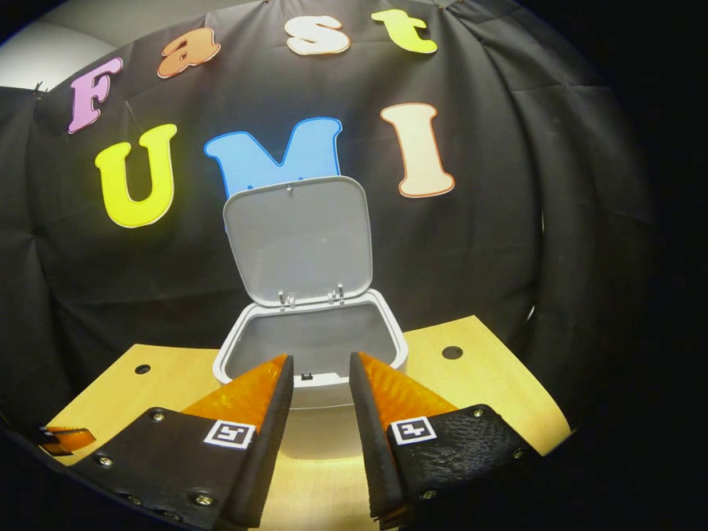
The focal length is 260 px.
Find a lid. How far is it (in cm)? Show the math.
Location: (297, 223)
Endpoints: (233, 253), (369, 231)
Span in the image = √((369 - 233)² + (253 - 231)²) = 138 px
True span ≈ 19.4 cm
Distance from the camera = focal length · true span / span in the image = 260 · 19.4 / 138 = 36.6 cm
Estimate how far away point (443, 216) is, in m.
0.632
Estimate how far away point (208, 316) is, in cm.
68.4
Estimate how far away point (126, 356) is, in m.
0.564
